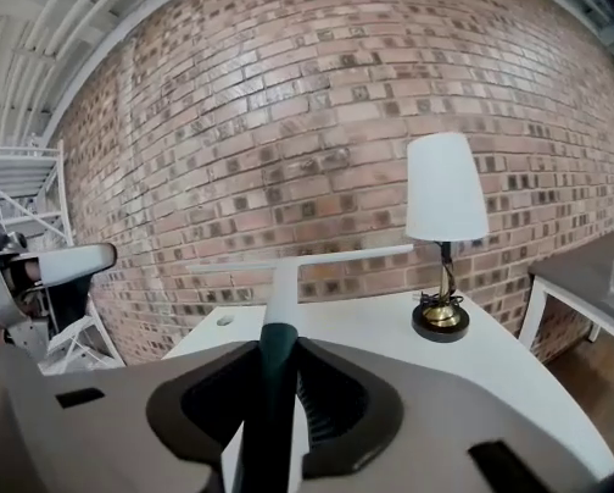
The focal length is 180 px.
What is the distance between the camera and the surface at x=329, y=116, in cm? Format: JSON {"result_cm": 44.9}
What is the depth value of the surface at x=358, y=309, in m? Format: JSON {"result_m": 0.504}
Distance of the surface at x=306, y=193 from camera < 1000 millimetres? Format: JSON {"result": true}
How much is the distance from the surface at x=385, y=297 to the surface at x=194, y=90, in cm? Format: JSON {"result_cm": 93.5}
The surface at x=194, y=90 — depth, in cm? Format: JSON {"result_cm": 45.0}
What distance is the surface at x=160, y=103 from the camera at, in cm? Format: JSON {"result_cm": 46.4}
